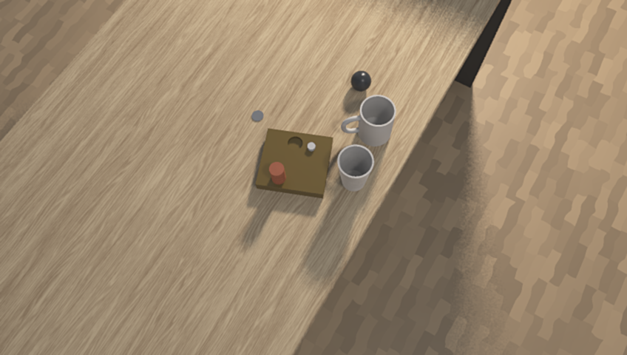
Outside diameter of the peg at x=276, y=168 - 1in
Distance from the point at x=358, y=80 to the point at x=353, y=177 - 9in
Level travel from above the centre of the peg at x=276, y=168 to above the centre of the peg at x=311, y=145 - 3in
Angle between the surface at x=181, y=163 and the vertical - 90°
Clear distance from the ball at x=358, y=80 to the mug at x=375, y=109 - 2in
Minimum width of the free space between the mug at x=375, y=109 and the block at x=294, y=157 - 1in
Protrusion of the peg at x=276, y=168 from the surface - 2in
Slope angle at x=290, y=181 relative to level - 1°
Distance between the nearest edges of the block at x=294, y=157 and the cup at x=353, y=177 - 1in
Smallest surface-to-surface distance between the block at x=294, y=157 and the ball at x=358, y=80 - 5in
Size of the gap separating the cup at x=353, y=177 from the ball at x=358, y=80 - 6in
